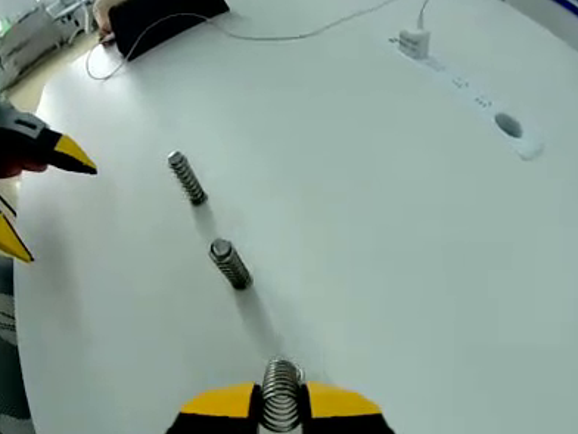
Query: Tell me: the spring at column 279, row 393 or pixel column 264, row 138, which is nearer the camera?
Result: The spring at column 279, row 393.
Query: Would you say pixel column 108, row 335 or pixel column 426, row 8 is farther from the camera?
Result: Pixel column 426, row 8.
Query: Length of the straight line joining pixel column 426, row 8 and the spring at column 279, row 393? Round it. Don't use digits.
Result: Sixty-eight centimetres.
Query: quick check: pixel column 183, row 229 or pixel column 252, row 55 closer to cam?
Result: Pixel column 183, row 229.
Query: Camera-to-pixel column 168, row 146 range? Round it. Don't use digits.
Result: Thirty-one centimetres.
